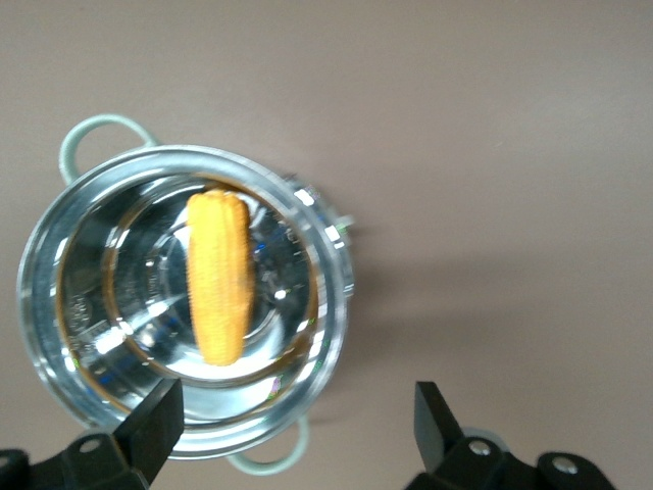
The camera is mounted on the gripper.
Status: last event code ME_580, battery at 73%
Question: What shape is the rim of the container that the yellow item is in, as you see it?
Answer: Round

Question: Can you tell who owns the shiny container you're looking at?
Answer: No, I can't tell.

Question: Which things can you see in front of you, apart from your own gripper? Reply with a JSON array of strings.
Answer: ["metal pot", "corn"]

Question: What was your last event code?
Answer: ME_580

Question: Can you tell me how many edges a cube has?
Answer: 12 edges

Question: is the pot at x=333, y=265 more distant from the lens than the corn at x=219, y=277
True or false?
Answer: False

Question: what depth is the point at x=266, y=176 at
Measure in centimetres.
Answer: The range from the camera to the point at x=266, y=176 is 27.0cm.

